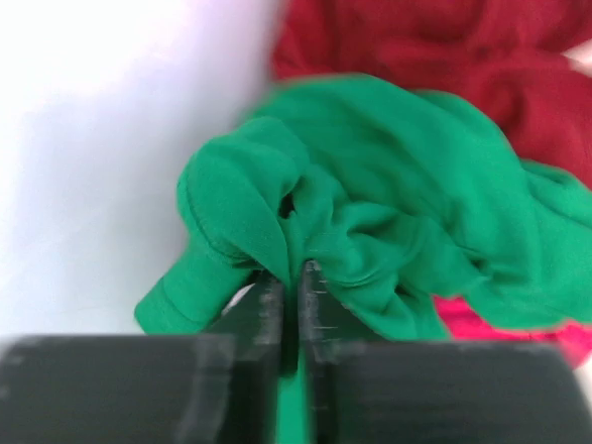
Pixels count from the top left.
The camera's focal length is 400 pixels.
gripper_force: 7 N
Q1. distance from camera to point column 565, row 138?
A1. 8.4 in.

Q2. Identify the one closer to the camera: point column 274, row 236 or point column 560, row 97.
A2. Point column 274, row 236.

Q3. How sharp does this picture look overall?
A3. Soft and somewhat blurry

Q4. Report the depth difference of point column 566, row 297 with respect to point column 554, row 411.
A4. 6.9 in.

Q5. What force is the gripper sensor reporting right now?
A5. The gripper force sensor reports 7 N.

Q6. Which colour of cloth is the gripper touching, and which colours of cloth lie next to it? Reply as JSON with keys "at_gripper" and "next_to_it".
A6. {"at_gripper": "green cloth", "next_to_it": ["dark red cloth", "bright pinkish-red cloth"]}

Q7. Along the viewing direction, how far away is the spot at column 455, row 38?
A7. 8.9 in.

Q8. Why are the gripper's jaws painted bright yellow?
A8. They aren't yellow; they're dark grey or black.

